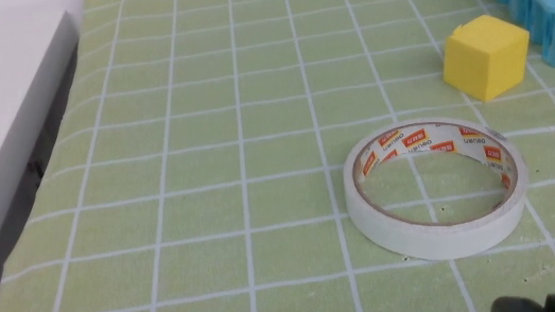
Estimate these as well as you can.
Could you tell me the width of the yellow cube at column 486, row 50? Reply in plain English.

To grasp the yellow cube at column 486, row 50, the gripper must open about 5.5 cm.

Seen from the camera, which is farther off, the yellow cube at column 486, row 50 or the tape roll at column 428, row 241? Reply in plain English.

Looking at the yellow cube at column 486, row 50 and the tape roll at column 428, row 241, the one further back is the yellow cube.

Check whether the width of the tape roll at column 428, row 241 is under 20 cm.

Yes

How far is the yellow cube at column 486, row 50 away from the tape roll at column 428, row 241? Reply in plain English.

The distance from the yellow cube at column 486, row 50 to the tape roll at column 428, row 241 is 14.9 cm.

